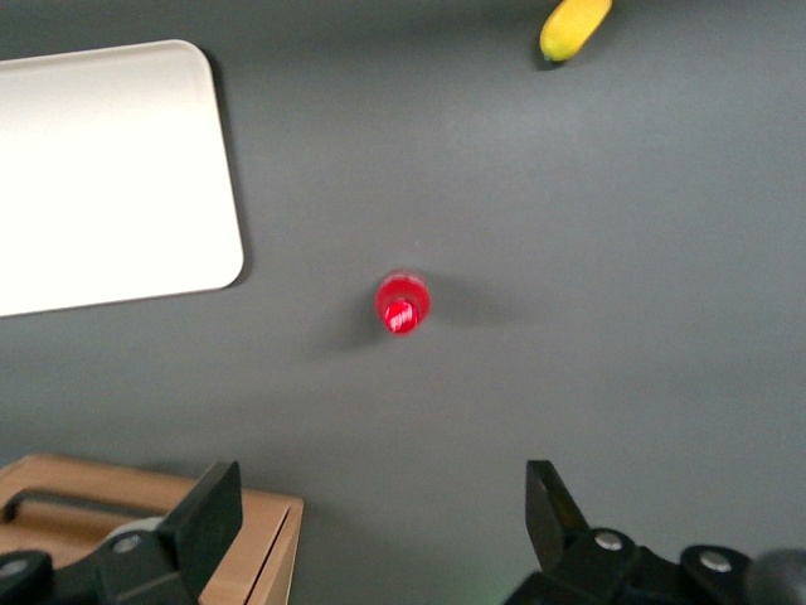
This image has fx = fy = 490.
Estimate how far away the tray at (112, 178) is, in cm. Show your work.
True size ≈ 27.3 cm
Edges: (93, 51), (124, 301)
Size in the image = sqrt((124 - 93)^2 + (301 - 51)^2) = 252 px
Distance from the camera = focal length * true size / size in the image = 490 * 27.3 / 252 = 53.1 cm
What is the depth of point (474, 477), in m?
0.596
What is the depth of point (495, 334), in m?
0.571
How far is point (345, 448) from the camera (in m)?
0.588
